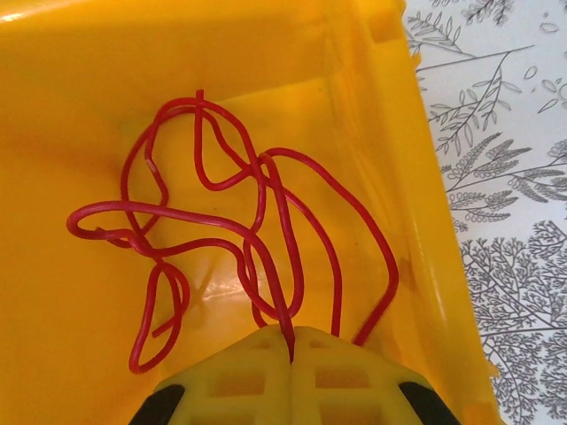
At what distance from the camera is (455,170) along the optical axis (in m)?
0.149

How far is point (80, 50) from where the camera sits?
3.96 inches

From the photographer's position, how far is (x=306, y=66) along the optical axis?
0.141 metres

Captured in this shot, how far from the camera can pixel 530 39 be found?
14.8 cm

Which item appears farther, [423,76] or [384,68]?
[423,76]

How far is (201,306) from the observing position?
0.151 m

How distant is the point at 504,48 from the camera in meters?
0.149

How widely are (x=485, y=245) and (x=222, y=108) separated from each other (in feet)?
0.419

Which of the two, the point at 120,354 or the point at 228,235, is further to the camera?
the point at 228,235

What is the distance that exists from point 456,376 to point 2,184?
0.401 ft

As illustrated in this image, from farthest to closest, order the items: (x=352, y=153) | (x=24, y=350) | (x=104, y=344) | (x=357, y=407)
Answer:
(x=352, y=153), (x=104, y=344), (x=24, y=350), (x=357, y=407)

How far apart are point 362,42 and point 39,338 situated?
11.3cm

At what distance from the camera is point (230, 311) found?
151 mm

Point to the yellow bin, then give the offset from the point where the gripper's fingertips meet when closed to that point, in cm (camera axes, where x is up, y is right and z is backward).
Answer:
[88,88], offset (7.8, -6.8, -2.3)

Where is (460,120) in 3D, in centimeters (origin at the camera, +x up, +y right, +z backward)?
(4.0, 7.6, -15.0)

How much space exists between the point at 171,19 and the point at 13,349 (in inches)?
3.83

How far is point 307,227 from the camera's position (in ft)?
0.494

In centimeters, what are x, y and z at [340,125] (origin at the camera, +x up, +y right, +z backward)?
(3.7, 2.3, -14.6)

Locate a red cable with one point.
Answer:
(275,238)
